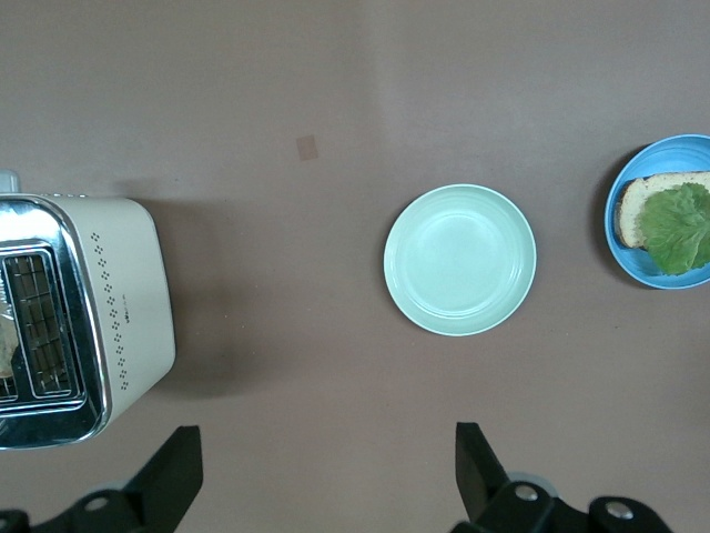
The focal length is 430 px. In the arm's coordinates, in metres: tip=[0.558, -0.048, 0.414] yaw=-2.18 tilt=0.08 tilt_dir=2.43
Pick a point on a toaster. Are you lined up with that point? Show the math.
Toaster: pixel (112, 299)
Going straight down, the gripper lands at: (353, 266)
Gap right in the picture ≈ -0.246 m
Gap up in the picture ≈ -0.008 m
Picture right, in the arm's axes = (cos(yaw), sin(yaw)) = (cos(-2.18), sin(-2.18)) = (-0.572, -0.820)
Picture up, in the arm's axes = (-sin(yaw), cos(yaw)) = (0.820, -0.572)
Move = gap right × picture right + gap up × picture up = -0.246 × (-0.572, -0.820) + (-0.008) × (0.820, -0.572) = (0.134, 0.206) m
Goal = tip + move = (0.558, -0.048) + (0.134, 0.206) = (0.692, 0.158) m
Length of the move = √(0.134² + 0.206²) = 0.246 m
Lined up (within 0.02 m)? 0.246 ≥ 0.02, so no
